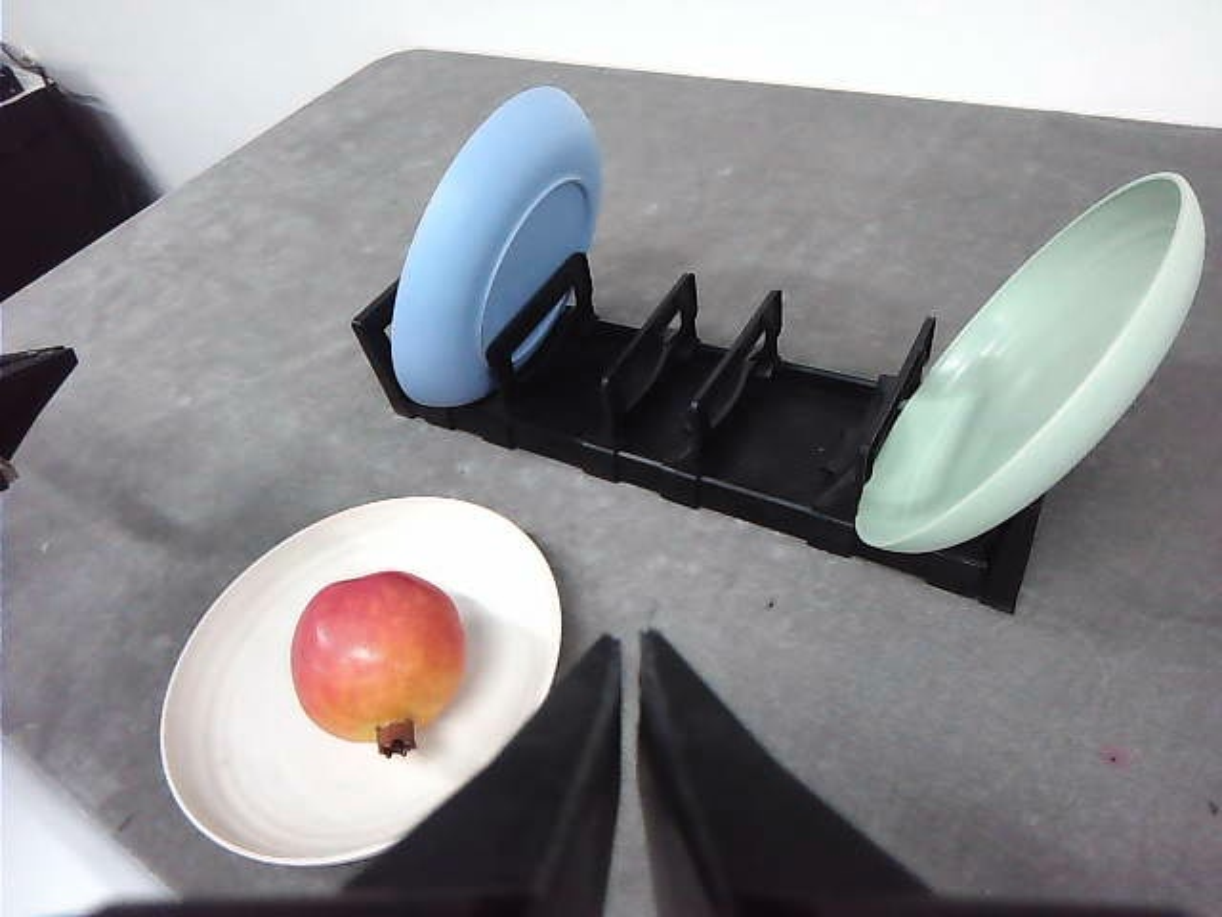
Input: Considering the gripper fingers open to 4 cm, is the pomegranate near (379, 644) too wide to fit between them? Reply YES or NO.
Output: YES.
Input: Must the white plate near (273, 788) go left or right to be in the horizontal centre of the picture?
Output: right
